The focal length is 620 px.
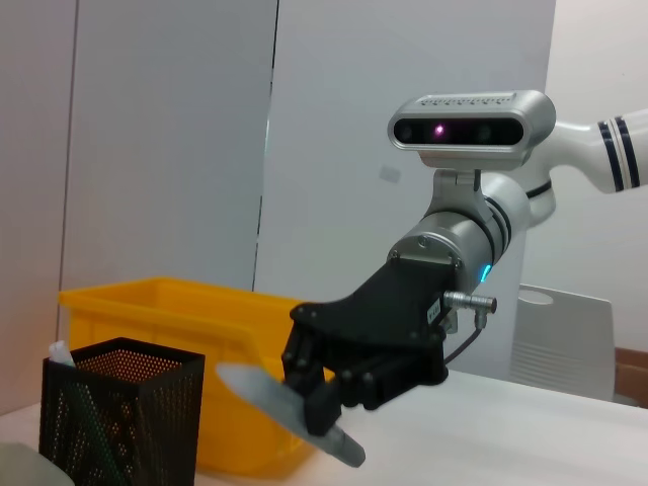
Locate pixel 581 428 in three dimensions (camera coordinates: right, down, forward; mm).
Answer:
(284, 197, 670)

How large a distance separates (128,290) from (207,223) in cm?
25.1

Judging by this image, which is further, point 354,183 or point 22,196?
point 354,183

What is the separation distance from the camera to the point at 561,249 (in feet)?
7.99

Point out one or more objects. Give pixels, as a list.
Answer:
- knife (289,409)

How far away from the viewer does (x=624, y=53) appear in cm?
237.7

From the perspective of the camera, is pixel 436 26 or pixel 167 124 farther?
pixel 436 26

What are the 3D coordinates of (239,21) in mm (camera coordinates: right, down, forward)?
(-106, -307, 849)

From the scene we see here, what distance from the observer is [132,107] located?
0.67 metres

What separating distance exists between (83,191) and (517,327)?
1500 mm

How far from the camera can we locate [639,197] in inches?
93.69

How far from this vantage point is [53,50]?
562 millimetres

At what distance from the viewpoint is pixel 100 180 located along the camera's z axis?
2.092ft

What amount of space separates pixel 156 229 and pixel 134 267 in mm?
56

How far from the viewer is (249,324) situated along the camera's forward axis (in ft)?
1.99

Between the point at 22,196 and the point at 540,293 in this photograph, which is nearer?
the point at 22,196

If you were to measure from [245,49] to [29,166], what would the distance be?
0.41 meters

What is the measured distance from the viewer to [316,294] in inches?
38.23
